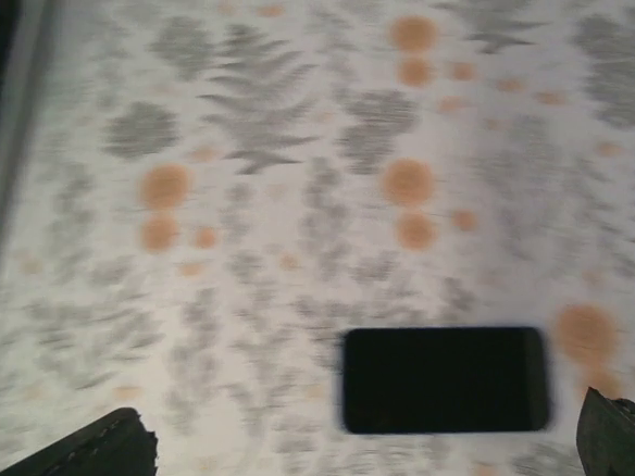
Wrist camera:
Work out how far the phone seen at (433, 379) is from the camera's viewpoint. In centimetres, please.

Close to 31.9 centimetres.

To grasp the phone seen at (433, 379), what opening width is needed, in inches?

My estimate is 2.7 inches.

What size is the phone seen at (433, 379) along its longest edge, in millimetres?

Probably 141 millimetres.

